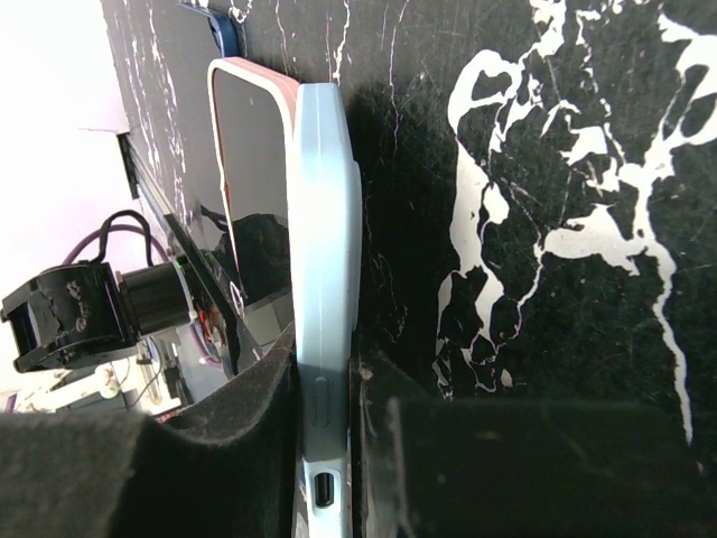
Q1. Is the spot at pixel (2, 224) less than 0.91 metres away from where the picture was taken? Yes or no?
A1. yes

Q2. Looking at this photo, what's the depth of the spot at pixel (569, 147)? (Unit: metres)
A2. Along the camera's viewing axis, the spot at pixel (569, 147) is 0.087 metres out.

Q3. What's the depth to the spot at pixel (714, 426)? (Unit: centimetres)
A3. From the viewpoint of this photo, the spot at pixel (714, 426) is 7.8 centimetres away.

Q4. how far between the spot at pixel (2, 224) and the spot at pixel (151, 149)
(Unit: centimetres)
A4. The straight-line distance between the spot at pixel (2, 224) and the spot at pixel (151, 149) is 30.0 centimetres.

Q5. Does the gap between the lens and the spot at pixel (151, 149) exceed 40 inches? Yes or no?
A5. no

